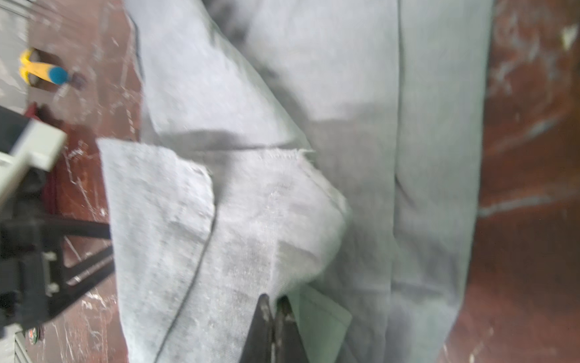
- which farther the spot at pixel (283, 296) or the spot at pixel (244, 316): The spot at pixel (244, 316)
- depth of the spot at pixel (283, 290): 9.2 cm
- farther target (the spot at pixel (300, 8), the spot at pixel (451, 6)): The spot at pixel (300, 8)
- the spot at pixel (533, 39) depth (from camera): 9.9 cm
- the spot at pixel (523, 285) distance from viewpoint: 10.3 cm
